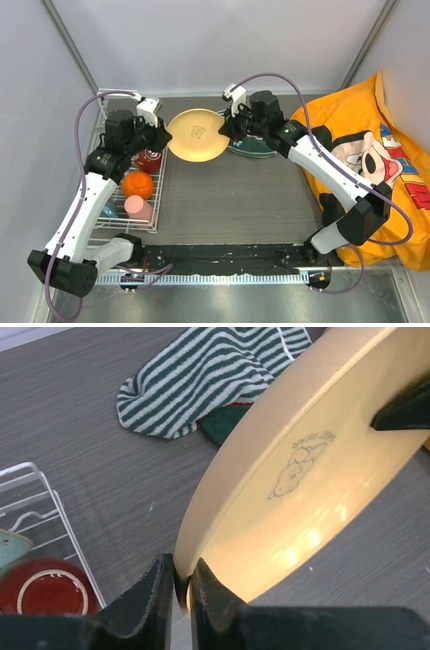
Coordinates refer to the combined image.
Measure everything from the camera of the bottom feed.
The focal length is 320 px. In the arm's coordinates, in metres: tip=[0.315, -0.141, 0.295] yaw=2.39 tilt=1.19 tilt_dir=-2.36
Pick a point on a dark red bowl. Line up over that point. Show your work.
Dark red bowl: at (40, 589)
Going straight down, the gripper lands at: (180, 560)
Error right in the image ≈ -0.106 m
Error up in the image ≈ 0.001 m
Image right, in the arm's axes = (cos(yaw), sin(yaw)) = (cos(2.39), sin(2.39)) = (-0.731, 0.683)
Image up, in the arm's axes = (-sin(yaw), cos(yaw)) = (-0.683, -0.731)
Move = error right × image right + error up × image up = -0.106 × (-0.731, 0.683) + 0.001 × (-0.683, -0.731) = (0.077, -0.073) m
Target = tip + move = (0.315, -0.141) + (0.077, -0.073) = (0.392, -0.214) m
Distance to move = √(0.077² + (-0.073)²) = 0.106 m
Lined up to begin with (within 0.02 m)? 0.106 ≥ 0.02, so no
